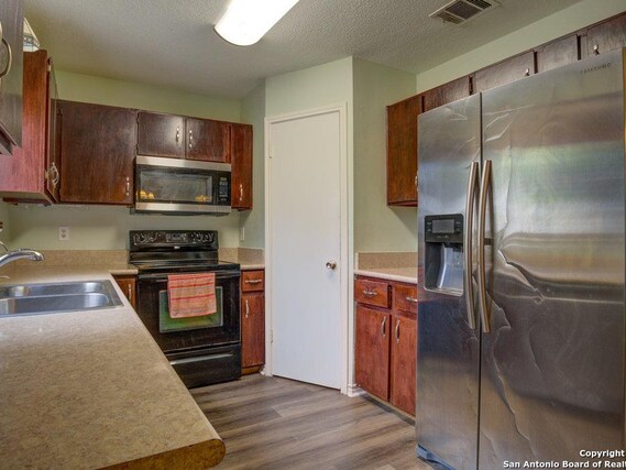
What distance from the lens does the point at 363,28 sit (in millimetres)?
2452

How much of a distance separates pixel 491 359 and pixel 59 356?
150 cm

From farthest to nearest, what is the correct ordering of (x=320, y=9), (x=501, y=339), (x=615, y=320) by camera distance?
(x=320, y=9) > (x=501, y=339) > (x=615, y=320)

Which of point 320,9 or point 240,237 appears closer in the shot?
point 320,9

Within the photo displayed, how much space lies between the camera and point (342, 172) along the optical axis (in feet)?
9.27

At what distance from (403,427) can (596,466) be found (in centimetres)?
112

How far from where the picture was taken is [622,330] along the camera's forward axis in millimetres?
1272

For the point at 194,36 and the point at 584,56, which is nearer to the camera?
the point at 584,56

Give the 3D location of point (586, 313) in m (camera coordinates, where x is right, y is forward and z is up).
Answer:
(0.90, 1.35, -0.26)

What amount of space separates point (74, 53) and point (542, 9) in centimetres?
293

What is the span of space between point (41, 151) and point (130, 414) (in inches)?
75.4

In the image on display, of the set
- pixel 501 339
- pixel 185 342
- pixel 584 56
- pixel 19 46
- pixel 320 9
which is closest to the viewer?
pixel 19 46

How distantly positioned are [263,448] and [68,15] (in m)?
2.61

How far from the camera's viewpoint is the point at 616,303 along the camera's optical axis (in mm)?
1281

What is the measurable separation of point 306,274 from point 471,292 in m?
1.50

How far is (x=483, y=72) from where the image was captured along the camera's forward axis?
91.0 inches

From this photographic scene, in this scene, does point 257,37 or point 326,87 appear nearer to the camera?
point 257,37

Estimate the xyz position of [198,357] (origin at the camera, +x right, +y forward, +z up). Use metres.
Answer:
(-0.83, 2.90, -0.89)

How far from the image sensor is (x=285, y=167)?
10.1 feet

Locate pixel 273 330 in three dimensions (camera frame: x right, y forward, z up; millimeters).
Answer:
(-312, 3138, -748)

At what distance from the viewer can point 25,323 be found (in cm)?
114

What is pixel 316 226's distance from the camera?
116 inches

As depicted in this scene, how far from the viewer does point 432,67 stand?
3020 millimetres
